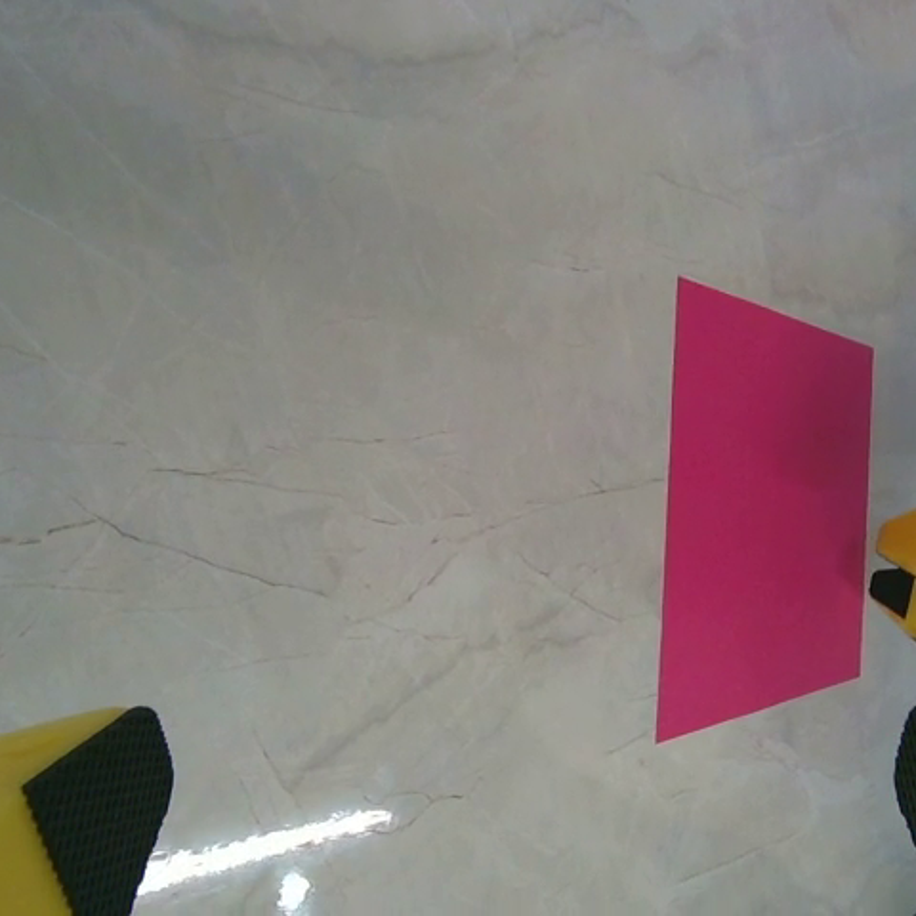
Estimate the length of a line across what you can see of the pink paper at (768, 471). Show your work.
True size ~ 19.0 cm
Opposite edges: (758, 709), (776, 313)
Size in pixels = sqrt((776 - 758)**2 + (709 - 313)**2) = 396 px
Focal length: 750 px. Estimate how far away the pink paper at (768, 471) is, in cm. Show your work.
Distance from the camera = focal length * true size / size in pixels = 750 * 19.0 / 396 = 36.0 cm
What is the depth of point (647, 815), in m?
0.299
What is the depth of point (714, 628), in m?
0.329
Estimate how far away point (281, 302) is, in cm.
19.3
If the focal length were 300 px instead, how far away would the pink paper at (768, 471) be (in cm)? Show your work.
Distance from the camera = focal length * true size / size in pixels = 300 * 19.0 / 396 = 14.4 cm
